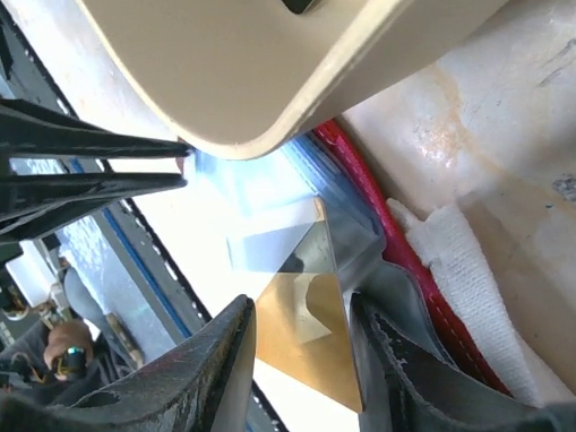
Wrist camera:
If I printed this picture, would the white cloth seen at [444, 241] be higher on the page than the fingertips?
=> yes
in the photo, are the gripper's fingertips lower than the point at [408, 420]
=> no
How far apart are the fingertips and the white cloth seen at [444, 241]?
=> about 57 millimetres
